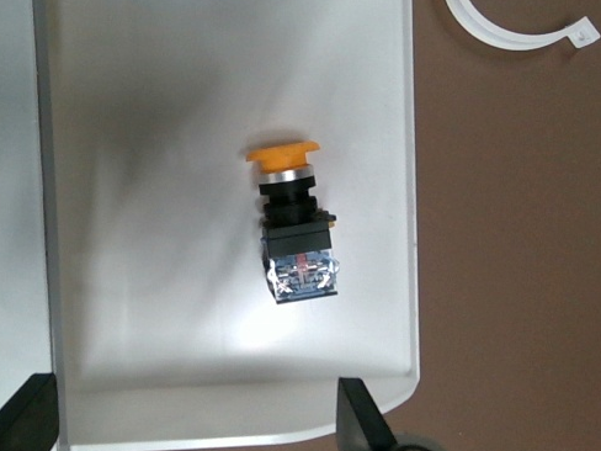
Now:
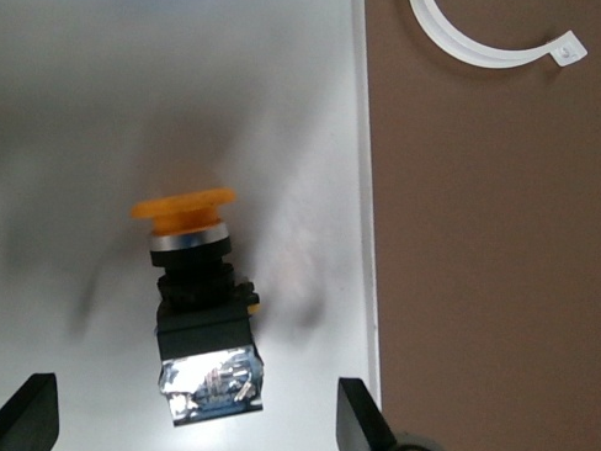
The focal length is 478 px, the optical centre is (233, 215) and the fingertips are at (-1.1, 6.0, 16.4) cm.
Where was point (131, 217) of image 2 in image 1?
[245, 160]
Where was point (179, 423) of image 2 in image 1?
[279, 302]
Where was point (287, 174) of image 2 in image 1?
[352, 132]
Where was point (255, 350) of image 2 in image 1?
[333, 253]
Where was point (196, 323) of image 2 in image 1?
[291, 233]
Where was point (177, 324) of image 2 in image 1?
[277, 234]
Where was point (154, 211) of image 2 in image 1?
[261, 156]
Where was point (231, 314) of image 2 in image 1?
[316, 228]
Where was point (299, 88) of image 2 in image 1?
[361, 71]
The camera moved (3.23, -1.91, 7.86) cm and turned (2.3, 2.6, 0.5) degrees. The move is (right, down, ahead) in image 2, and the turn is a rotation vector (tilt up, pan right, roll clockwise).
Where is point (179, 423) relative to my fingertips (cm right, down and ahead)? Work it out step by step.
Same point in image 1: (279, 302)
Lens distortion: small
With the camera's turn undone = (279, 302) rotated by (-2.3, -2.6, -0.5) degrees = (258, 321)
Parallax in y = 321 - 423 = -102 px
Pixels from centre = 321 - 215 = 106 px
Depth = (focal length * move down - pixels from centre * move ahead) / parallax = (478 * (-1.91) - 106 * 7.86) / (-102) = (-912.98 - 833.16) / (-102) = -1746.14 / (-102) = 17.1 cm
Right of the camera = (x - centre x) * depth / focal length = (179 - 233) * 17.1 / 478 = -1.9 cm
Down from the camera = (y - centre y) * depth / focal length = (423 - 215) * 17.1 / 478 = 7.4 cm
From the fingertips = (right, down, depth) - fingertips = (-1.9, 7.4, 17.1) - (-1.1, 6.0, 16.4) = (-0.8, 1.4, 0.7) cm
Between the fingers? maybe
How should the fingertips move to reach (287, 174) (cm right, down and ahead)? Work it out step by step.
Same point in image 1: (352, 132)
Lens distortion: small
With the camera's turn undone = (352, 132) rotated by (-2.3, -2.6, -0.5) degrees = (328, 151)
Parallax in x = 328 - 287 = 41 px
Pixels from centre = 328 - 233 = 95 px
Depth = (focal length * move right - pixels from centre * move ahead) / parallax = (478 * 3.23 - 95 * 7.86) / 41 = (1543.94 - 746.7) / 41 = 797.24 / 41 = 19.4 cm
Right of the camera = (x - centre x) * depth / focal length = (287 - 233) * 19.4 / 478 = 2.2 cm
Down from the camera = (y - centre y) * depth / focal length = (174 - 215) * 19.4 / 478 = -1.7 cm
From the fingertips = (right, down, depth) - fingertips = (2.2, -1.7, 19.4) - (-1.1, 6.0, 16.4) = (3.3, -7.7, 3.0) cm
Between the fingers? no
